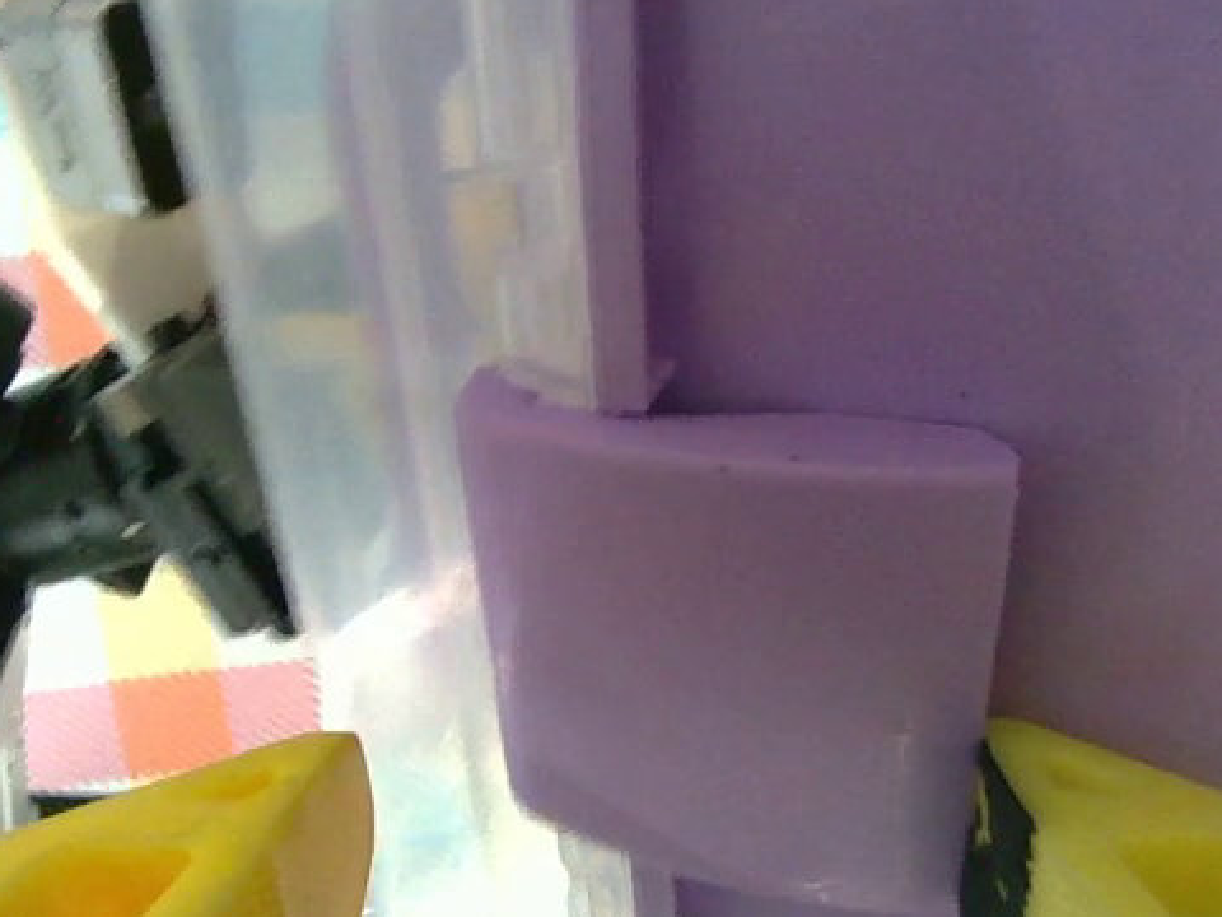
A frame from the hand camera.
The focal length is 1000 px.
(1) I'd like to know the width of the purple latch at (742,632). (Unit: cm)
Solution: 4.3 centimetres
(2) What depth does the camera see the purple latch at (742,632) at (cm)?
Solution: 8.3 centimetres
